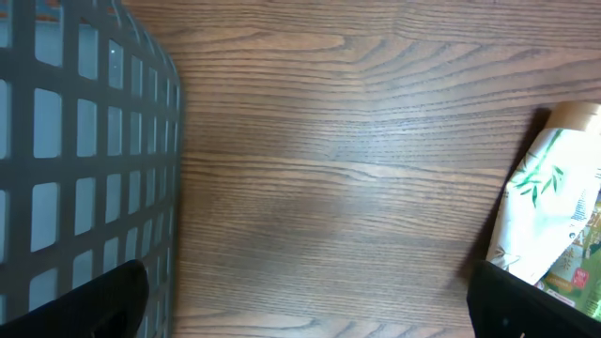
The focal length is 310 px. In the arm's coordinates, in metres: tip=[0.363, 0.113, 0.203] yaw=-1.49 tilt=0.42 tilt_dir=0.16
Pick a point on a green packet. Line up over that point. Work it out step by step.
Green packet: pixel (570, 282)
Where the gripper would land: (307, 196)
Gap right in the image ~ 0.232 m
Gap up in the image ~ -0.067 m
Image right, in the arm's axes = (cos(yaw), sin(yaw)) = (cos(-1.49), sin(-1.49)) = (0.081, -0.997)
Image up, in the arm's axes = (-sin(yaw), cos(yaw)) = (0.997, 0.081)
Move = gap right * image right + gap up * image up = 0.232 * (0.081, -0.997) + (-0.067) * (0.997, 0.081) = (-0.048, -0.237) m
Target = tip + move = (0.363, 0.113) + (-0.048, -0.237) = (0.315, -0.124) m
Length of the move = sqrt((-0.048)**2 + (-0.237)**2) = 0.242 m
Already lined up (within 0.02 m)? 0.242 >= 0.02, so no
